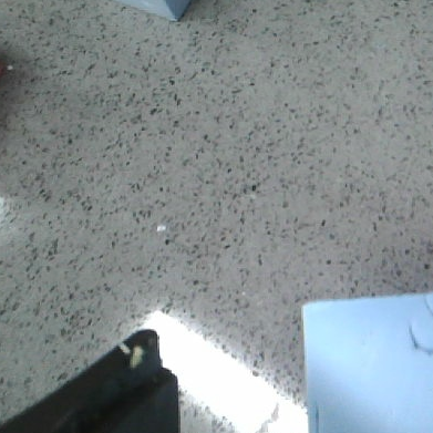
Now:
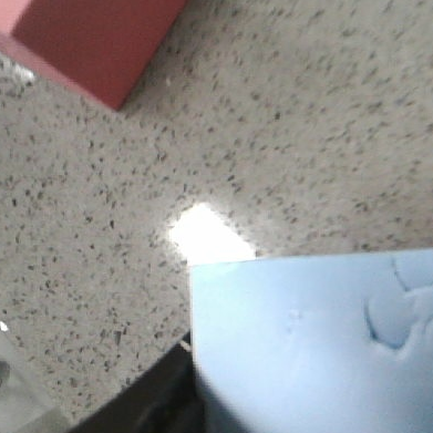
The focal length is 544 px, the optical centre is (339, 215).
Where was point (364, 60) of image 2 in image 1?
[125, 90]
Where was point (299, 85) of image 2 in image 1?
[83, 117]
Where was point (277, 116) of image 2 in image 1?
[69, 141]
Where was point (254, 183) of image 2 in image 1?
[59, 190]
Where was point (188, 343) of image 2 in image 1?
on the gripper
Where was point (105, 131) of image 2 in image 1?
out of view
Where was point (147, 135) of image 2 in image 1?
out of view
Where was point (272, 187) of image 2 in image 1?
[72, 189]
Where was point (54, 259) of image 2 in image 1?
out of view
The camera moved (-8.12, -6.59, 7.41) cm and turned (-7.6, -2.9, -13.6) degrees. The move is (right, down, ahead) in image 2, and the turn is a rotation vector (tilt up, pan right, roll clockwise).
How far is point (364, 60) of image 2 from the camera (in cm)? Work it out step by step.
In image 1: (125, 90)
Lens distortion: small
Without the rotation = (125, 90) rotated by (7.6, 2.9, 13.6) degrees = (192, -31)
Parallax in x = 192 - 364 = -172 px
Pixels from centre = 192 - 339 = -147 px
Depth = (focal length × move right - pixels from centre × move ahead) / parallax = (544 × (-8.12) - (-147) × 7.41) / (-172) = (-4417.28 - (-1089.27)) / (-172) = -3328.01 / (-172) = 19.3 cm
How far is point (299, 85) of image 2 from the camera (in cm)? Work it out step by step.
In image 1: (83, 117)
Lens distortion: small
Without the rotation = (83, 117) rotated by (7.6, 2.9, 13.6) degrees = (145, -12)
Parallax in x = 145 - 299 = -154 px
Pixels from centre = 145 - 339 = -194 px
Depth = (focal length × move right - pixels from centre × move ahead) / parallax = (544 × (-8.12) - (-194) × 7.41) / (-154) = (-4417.28 - (-1437.54)) / (-154) = -2979.74 / (-154) = 19.3 cm
